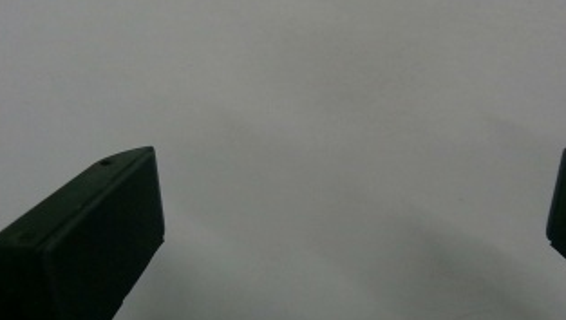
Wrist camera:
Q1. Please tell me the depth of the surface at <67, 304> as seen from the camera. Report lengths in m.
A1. About 0.06 metres.

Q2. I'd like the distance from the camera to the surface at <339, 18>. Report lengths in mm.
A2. Depth: 165 millimetres.

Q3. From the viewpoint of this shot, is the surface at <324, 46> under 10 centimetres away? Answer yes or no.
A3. No.

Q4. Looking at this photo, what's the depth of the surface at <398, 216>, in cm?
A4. Roughly 14 centimetres.

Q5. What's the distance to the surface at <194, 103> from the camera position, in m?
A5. Approximately 0.16 metres.

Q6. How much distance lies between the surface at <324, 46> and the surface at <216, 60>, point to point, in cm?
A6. approx 5 centimetres

